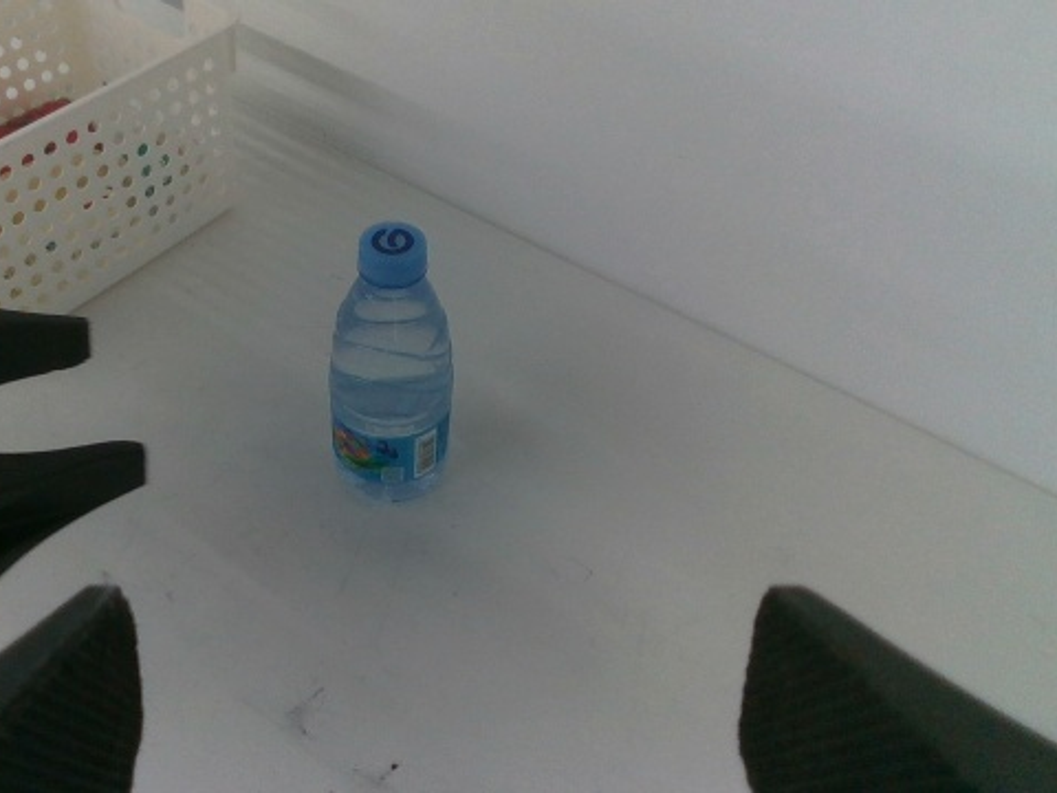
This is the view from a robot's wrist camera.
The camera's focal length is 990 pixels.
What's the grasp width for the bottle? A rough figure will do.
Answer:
The true width of the bottle is 60 mm.
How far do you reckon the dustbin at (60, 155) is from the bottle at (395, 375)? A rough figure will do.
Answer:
Going straight from the dustbin to the bottle covers 247 mm.
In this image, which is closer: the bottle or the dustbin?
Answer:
Of the bottle and the dustbin, the camera is closer to the bottle.
